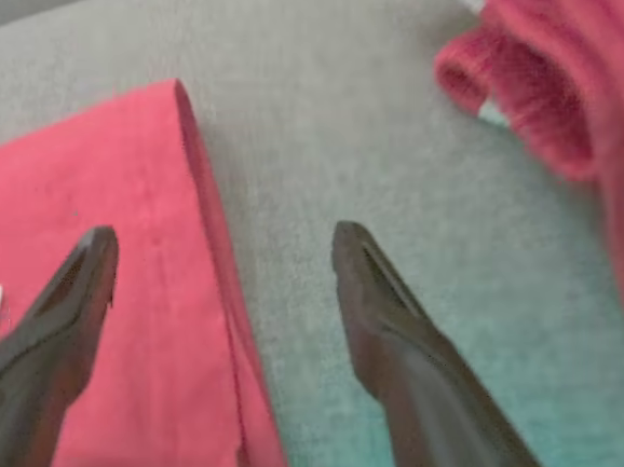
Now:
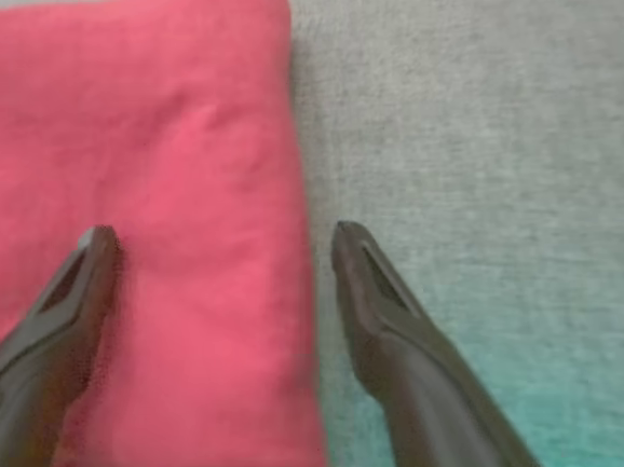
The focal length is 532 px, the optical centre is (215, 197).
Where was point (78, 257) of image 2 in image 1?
on the gripper
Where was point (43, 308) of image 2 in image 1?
on the gripper
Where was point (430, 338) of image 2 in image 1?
on the gripper
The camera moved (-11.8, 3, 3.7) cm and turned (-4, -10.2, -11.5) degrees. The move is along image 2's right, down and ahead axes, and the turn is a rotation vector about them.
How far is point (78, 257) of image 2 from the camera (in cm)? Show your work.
Match in image 1: it moves with the camera, so can't triangulate
Depth by eye ≈ 9.6 cm
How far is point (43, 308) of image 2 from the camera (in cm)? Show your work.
Match in image 1: it moves with the camera, so can't triangulate
Depth by eye ≈ 8.6 cm
